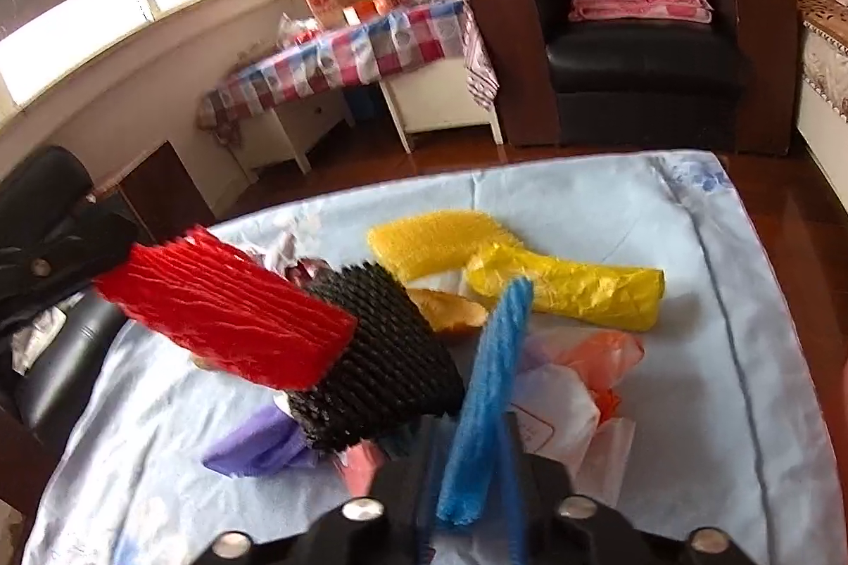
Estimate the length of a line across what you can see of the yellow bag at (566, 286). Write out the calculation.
True span ≈ 9.2 cm
Edges: (465, 270), (658, 302)
Apparent span = √((658 - 465)² + (302 - 270)²) = 196 px
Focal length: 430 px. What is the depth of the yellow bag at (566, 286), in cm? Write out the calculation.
Distance from the camera = focal length · true span / apparent span = 430 · 9.2 / 196 = 20.2 cm
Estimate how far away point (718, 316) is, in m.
0.18
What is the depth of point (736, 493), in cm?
13.3
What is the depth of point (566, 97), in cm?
111.5
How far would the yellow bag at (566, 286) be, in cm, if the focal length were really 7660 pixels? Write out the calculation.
Distance from the camera = focal length · true span / apparent span = 7660 · 9.2 / 196 = 359.6 cm
